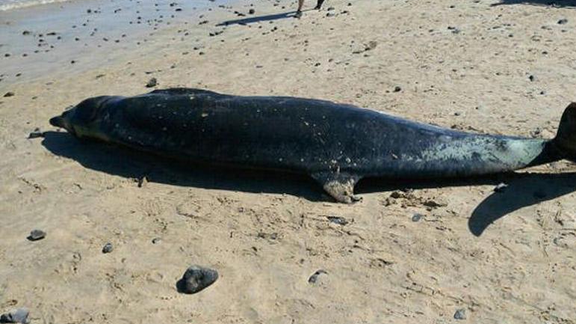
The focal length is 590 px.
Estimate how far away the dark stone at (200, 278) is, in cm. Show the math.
Edges: (178, 291), (216, 270)
True span ~ 30.1 cm
Apparent span = sqrt((216 - 178)**2 + (291 - 270)**2) = 43 px
Distance from the camera = focal length * true span / apparent span = 590 * 30.1 / 43 = 413.0 cm
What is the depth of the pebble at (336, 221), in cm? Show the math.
Edges: (327, 218), (348, 222)
True span ~ 17.1 cm
Apparent span = sqrt((348 - 327)**2 + (222 - 218)**2) = 21 px
Distance from the camera = focal length * true span / apparent span = 590 * 17.1 / 21 = 480.4 cm
